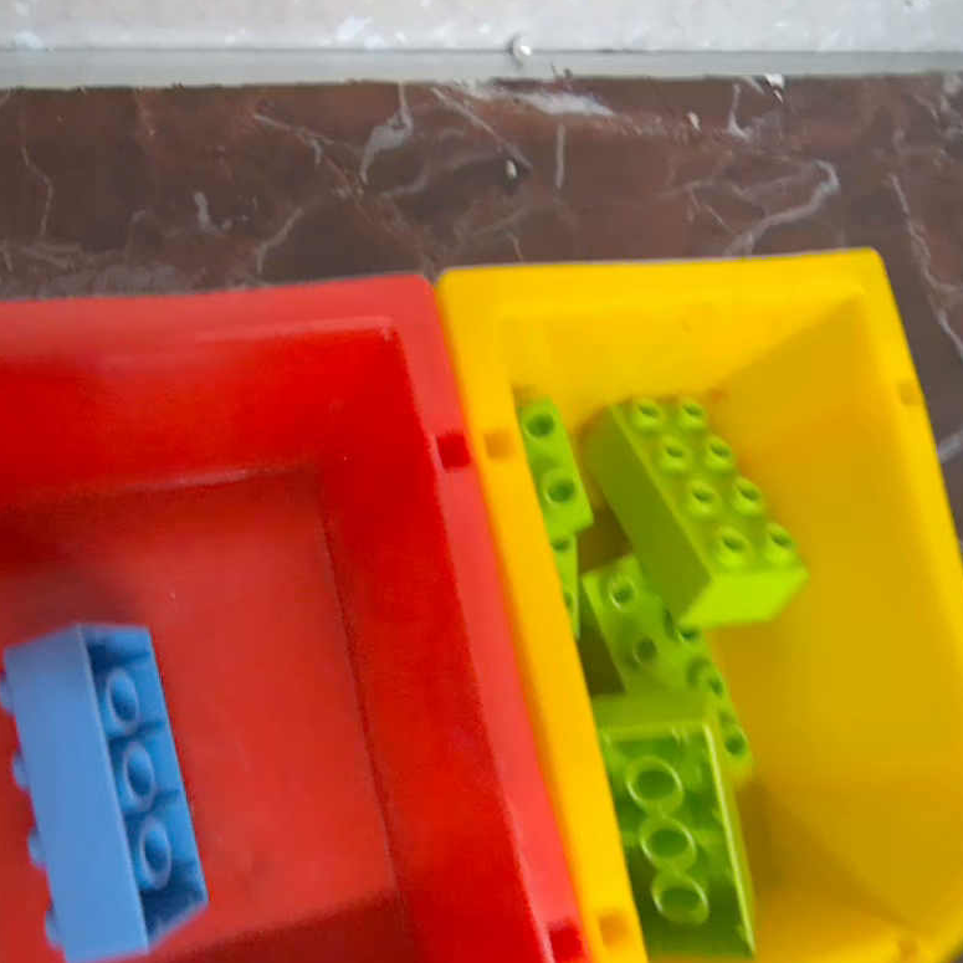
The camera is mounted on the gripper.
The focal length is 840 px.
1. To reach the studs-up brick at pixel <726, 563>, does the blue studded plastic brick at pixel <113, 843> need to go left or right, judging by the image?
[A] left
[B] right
[B]
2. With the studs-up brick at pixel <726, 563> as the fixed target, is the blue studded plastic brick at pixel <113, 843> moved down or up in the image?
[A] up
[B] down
[A]
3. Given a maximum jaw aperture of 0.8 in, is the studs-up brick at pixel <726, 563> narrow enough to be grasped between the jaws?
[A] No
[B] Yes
[A]
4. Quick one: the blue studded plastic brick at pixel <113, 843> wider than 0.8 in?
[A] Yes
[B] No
[A]
